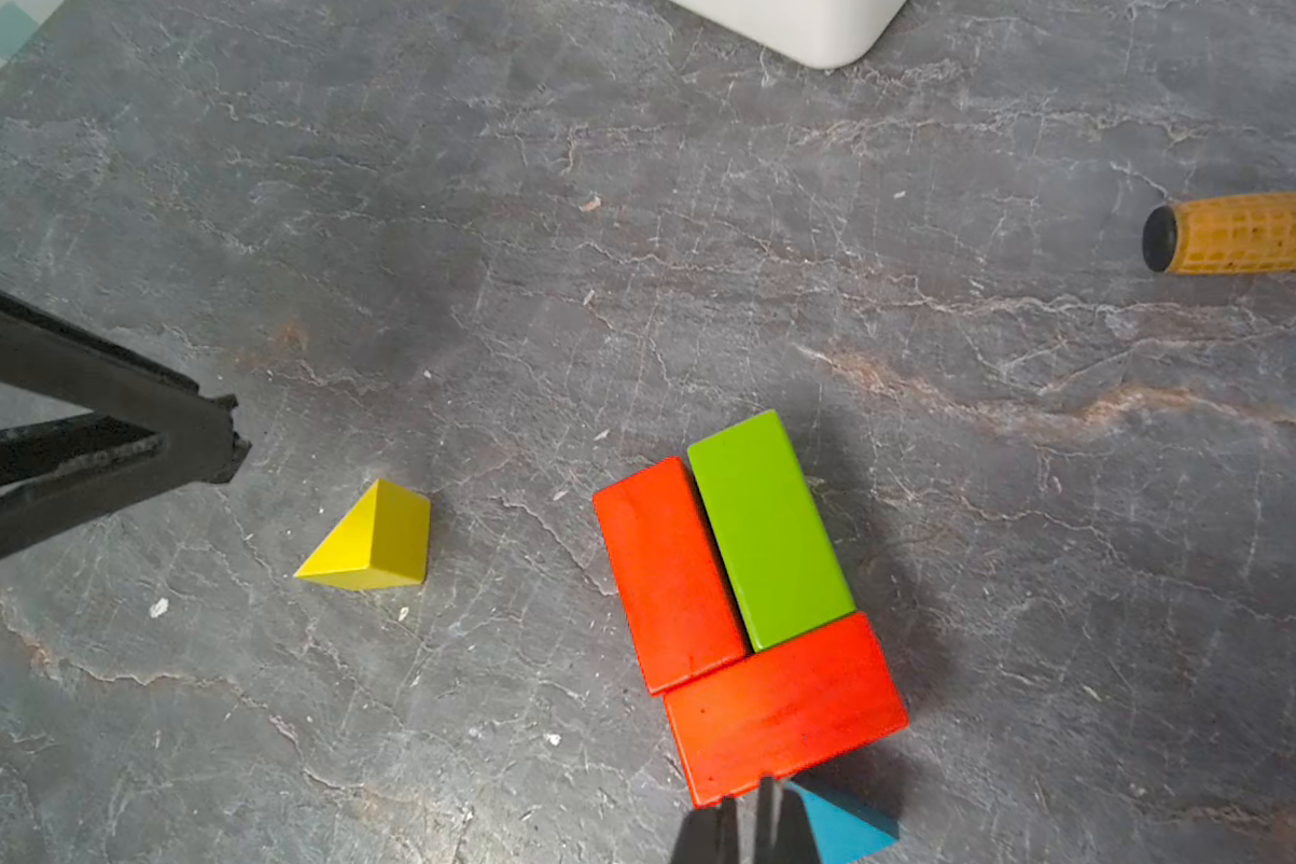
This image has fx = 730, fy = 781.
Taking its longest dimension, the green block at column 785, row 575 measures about 59mm.
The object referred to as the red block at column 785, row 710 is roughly 59mm long.
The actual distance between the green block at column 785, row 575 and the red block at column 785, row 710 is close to 33mm.
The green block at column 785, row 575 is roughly 30mm across.
